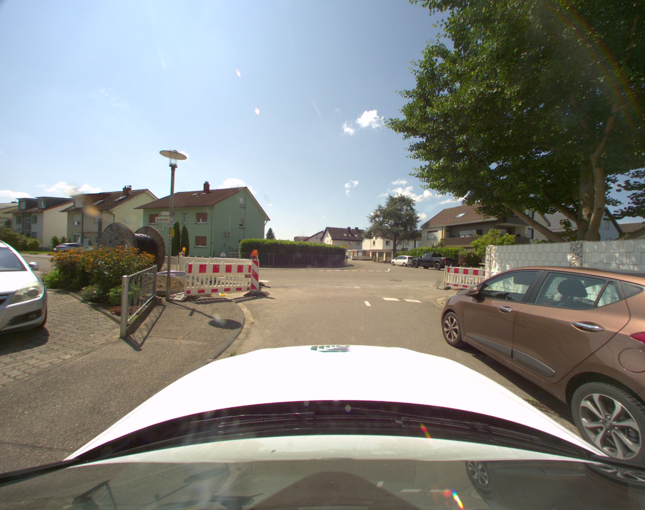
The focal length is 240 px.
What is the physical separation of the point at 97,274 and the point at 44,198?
173 feet

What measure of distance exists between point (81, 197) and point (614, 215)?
180 ft

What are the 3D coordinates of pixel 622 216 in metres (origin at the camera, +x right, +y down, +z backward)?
(8.02, -1.00, -6.54)

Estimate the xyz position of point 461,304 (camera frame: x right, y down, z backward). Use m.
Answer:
(2.19, 0.82, -3.93)

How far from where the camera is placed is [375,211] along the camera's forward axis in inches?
1758

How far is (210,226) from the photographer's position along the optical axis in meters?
27.4

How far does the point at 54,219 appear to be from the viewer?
1584 inches

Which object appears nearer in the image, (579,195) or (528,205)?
(579,195)

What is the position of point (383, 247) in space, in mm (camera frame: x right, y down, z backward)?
(15222, -1500, -64664)

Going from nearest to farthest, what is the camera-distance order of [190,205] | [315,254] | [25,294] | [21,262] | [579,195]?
1. [25,294]
2. [21,262]
3. [579,195]
4. [315,254]
5. [190,205]

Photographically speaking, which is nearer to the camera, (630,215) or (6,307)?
(6,307)

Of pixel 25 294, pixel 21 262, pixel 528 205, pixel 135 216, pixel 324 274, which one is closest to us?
pixel 25 294

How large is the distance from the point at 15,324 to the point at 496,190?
947 centimetres

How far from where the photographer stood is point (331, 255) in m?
26.9

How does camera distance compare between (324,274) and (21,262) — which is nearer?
(21,262)

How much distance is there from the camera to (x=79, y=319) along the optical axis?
15.0 ft

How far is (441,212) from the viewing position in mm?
45418

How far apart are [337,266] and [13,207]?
218ft

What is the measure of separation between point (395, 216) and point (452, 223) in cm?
902

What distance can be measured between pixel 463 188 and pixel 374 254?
5099 centimetres

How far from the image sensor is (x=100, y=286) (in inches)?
241

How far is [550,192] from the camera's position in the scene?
327 inches

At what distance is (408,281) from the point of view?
548 inches
